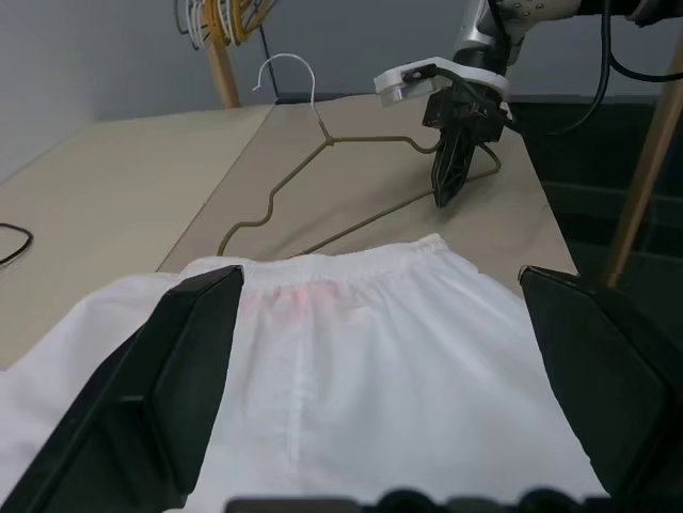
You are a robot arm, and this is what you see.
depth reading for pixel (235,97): 851 millimetres
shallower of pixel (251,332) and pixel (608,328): pixel (608,328)
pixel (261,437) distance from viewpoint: 271 millimetres
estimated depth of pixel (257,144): 683 millimetres
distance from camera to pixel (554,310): 90 millimetres
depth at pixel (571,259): 370 millimetres
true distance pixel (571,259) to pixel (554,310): 320 millimetres
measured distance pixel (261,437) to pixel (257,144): 517 millimetres
